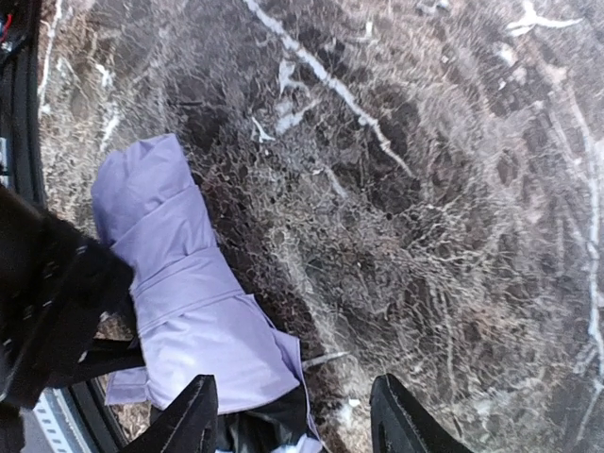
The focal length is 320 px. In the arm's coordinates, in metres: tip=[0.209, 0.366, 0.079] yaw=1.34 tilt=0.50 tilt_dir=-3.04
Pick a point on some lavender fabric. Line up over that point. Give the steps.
Lavender fabric: pixel (189, 302)
Where the gripper would land: (318, 330)
Offset right in the image ≈ -0.046 m
Offset up in the image ≈ 0.022 m
Image right, in the arm's axes = (cos(yaw), sin(yaw)) = (cos(1.34), sin(1.34)) = (0.229, 0.973)
Image up, in the arm's axes = (-sin(yaw), cos(yaw)) = (-0.973, 0.229)
Move = offset right × image right + offset up × image up = -0.046 × (0.229, 0.973) + 0.022 × (-0.973, 0.229) = (-0.032, -0.040) m
Target = tip + move = (0.209, 0.366) + (-0.032, -0.040) = (0.177, 0.326) m
Distance to move = √((-0.032)² + (-0.040)²) = 0.051 m
Lined up to begin with (within 0.02 m)? 0.051 ≥ 0.02, so no
